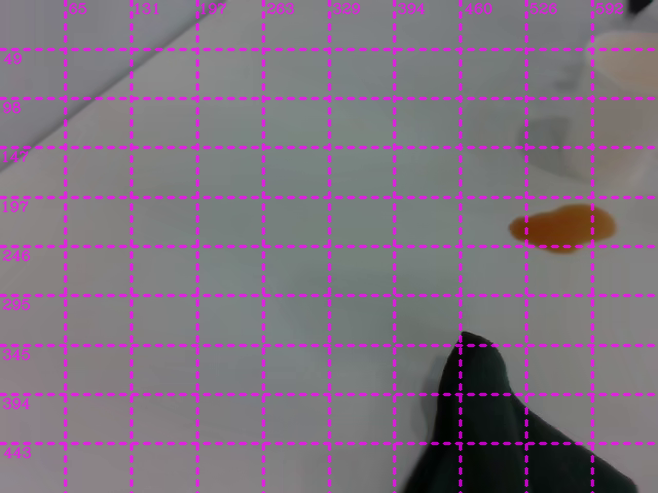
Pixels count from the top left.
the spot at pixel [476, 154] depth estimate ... 18 in
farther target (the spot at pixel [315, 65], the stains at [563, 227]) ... the spot at pixel [315, 65]
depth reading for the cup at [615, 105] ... 15 in
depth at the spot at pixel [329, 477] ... 11 in
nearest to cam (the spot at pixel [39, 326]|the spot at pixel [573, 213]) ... the spot at pixel [39, 326]
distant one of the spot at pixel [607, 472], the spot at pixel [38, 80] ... the spot at pixel [38, 80]
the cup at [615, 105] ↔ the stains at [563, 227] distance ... 3 in
